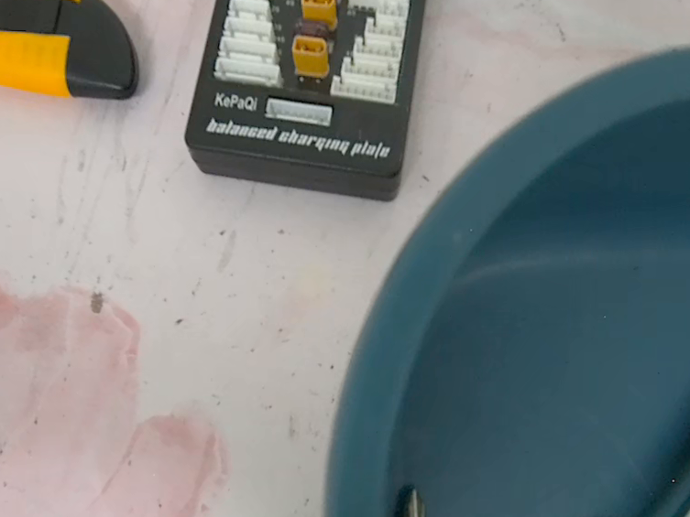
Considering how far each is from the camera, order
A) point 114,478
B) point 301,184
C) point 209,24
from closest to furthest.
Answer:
point 114,478 → point 301,184 → point 209,24

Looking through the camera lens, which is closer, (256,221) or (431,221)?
(431,221)

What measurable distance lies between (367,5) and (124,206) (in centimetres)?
10.0

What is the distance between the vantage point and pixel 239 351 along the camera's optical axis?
0.190 meters

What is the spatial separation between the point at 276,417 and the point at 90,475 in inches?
2.28

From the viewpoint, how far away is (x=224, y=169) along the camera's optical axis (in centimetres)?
20.2

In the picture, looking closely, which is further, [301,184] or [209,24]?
[209,24]

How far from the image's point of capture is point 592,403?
0.147 m

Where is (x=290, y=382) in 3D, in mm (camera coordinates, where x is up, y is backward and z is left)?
(-36, -186, 16)

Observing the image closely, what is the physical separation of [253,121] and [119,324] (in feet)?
0.239

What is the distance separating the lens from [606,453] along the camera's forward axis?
0.146 meters

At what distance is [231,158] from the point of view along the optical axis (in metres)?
0.195

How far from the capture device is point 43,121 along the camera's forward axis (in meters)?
0.218

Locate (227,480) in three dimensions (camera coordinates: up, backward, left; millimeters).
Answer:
(-62, -178, 35)

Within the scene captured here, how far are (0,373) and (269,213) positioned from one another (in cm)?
9.6

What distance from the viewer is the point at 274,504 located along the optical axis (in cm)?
17.5

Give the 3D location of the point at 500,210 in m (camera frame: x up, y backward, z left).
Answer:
(0.005, -0.078, -0.020)

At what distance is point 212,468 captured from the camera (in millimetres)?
179

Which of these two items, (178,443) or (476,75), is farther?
(476,75)

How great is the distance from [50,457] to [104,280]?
54 mm

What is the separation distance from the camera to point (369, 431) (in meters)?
0.070

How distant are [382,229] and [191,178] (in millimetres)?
65

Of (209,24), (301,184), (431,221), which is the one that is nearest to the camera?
(431,221)
